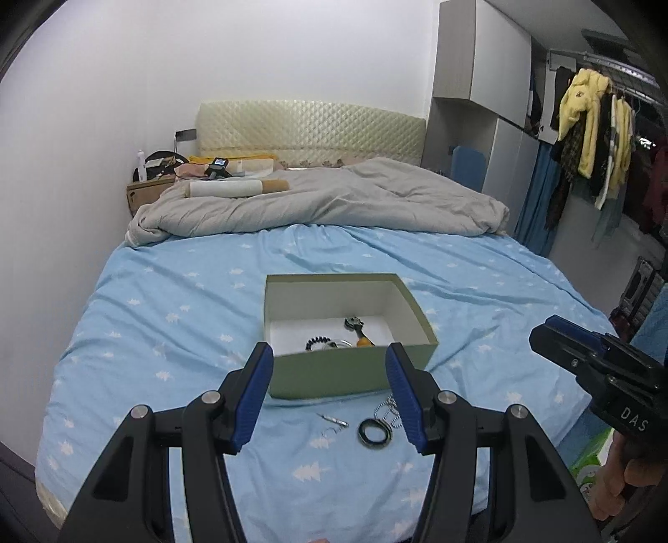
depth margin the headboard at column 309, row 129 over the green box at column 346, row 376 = 127.8 cm
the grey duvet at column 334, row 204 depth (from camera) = 85.3 cm
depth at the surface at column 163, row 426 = 6.2 cm
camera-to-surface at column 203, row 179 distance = 121.8 cm
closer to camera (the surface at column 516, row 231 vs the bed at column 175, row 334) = the bed at column 175, row 334
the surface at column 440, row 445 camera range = 6.2 cm
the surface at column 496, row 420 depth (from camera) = 6.4 cm
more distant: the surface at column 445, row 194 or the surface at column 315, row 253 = the surface at column 445, row 194
